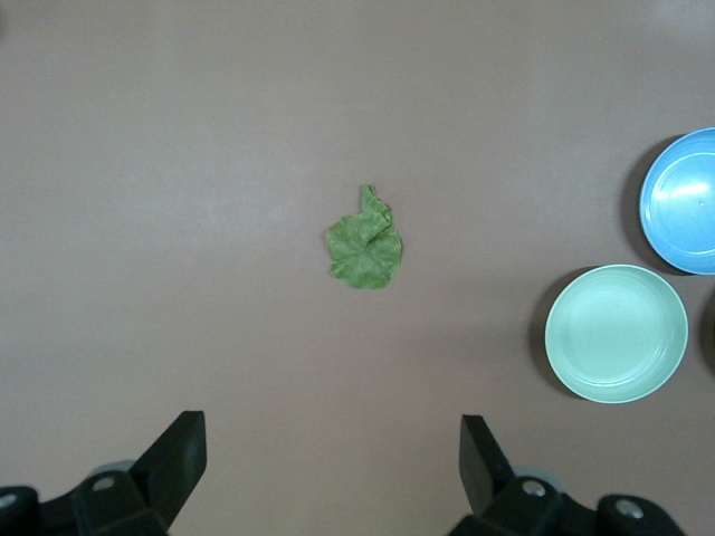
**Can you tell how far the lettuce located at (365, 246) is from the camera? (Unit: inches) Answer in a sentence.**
In camera coordinates, the lettuce located at (365, 246) has a depth of 24.0 inches.

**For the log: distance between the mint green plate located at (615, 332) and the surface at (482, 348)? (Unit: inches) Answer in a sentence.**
Taking depth into account, the mint green plate located at (615, 332) and the surface at (482, 348) are 7.5 inches apart.

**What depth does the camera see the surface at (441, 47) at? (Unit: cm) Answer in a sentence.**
Relative to the camera, the surface at (441, 47) sits at a depth of 59.2 centimeters.

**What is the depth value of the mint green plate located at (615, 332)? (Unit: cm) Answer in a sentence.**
The mint green plate located at (615, 332) sits 61.7 centimeters from the camera.

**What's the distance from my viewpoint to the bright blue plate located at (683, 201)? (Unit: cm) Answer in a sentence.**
The camera sees the bright blue plate located at (683, 201) at a depth of 60.1 centimeters.

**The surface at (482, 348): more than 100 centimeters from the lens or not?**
no

